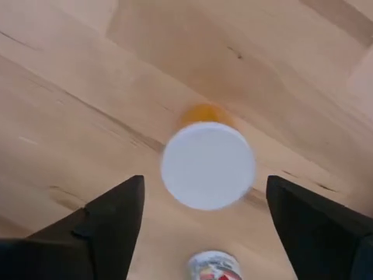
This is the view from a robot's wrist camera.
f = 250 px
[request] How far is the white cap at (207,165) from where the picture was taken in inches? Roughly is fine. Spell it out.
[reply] Five inches
